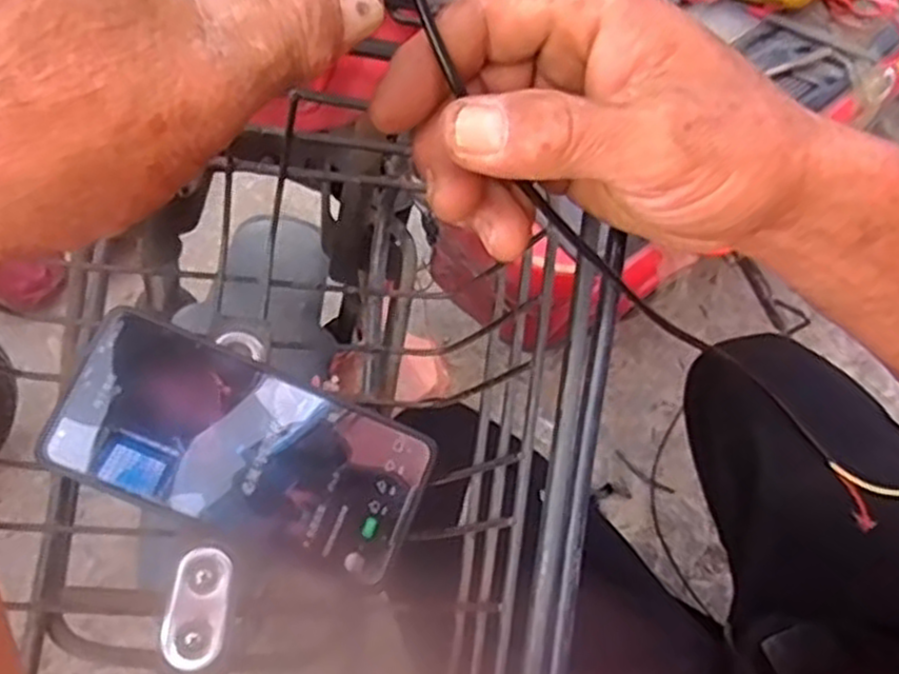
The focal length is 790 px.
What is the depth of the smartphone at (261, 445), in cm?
35.5
